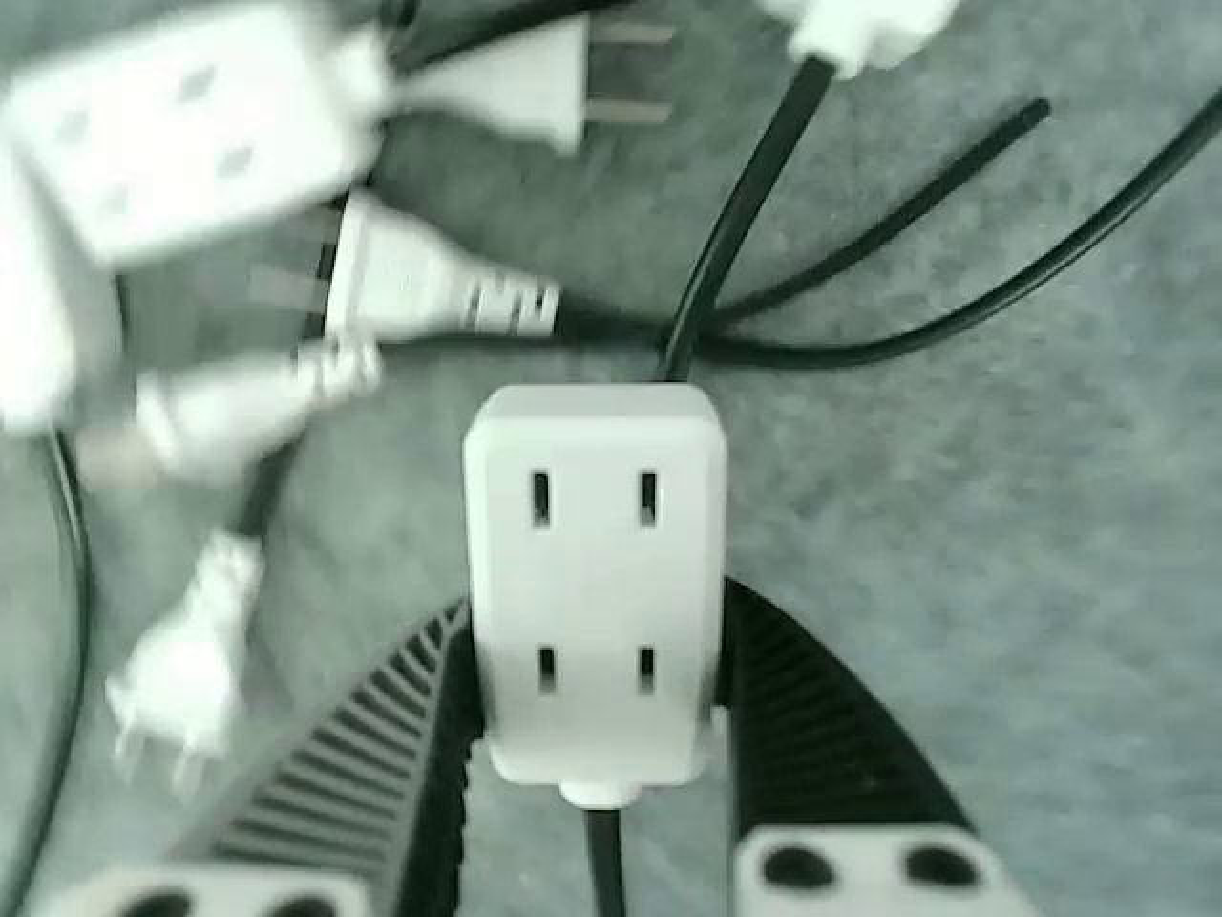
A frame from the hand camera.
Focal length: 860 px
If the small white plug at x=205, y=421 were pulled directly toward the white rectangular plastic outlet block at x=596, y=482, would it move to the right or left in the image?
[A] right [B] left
A
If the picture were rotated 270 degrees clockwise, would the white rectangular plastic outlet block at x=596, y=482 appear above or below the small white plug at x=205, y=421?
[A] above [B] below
A
